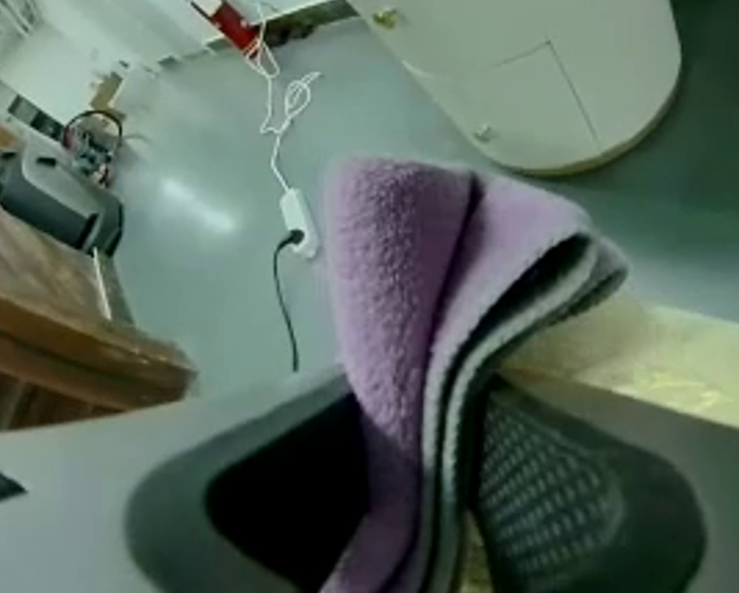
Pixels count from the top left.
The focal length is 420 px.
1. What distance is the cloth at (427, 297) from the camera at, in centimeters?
9.7
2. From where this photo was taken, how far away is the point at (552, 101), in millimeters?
423
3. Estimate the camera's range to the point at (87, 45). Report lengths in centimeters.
394.2
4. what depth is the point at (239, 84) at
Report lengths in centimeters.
175.1
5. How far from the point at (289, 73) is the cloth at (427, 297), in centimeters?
159.0
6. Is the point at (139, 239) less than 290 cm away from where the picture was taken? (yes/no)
yes
